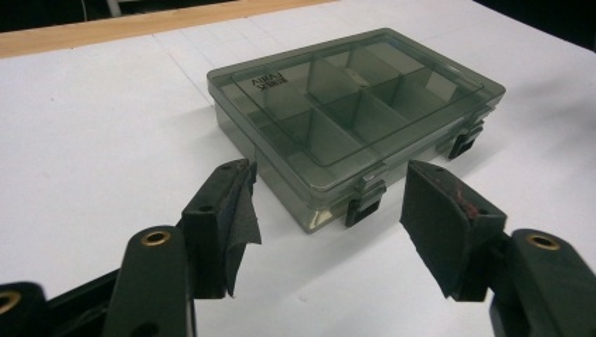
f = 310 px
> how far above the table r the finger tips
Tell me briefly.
The tips are 0.083 m up.
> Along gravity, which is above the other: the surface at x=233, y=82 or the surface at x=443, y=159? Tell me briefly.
The surface at x=233, y=82 is higher.
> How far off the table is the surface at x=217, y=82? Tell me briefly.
Its height is 0.046 m.
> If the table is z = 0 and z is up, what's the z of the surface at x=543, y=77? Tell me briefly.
Its height is 0.000 m.
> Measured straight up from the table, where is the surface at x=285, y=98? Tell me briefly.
It's 0.044 m up.
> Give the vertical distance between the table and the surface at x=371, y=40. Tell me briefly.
Its height is 0.042 m.
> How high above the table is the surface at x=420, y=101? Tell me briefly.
It's 0.032 m up.
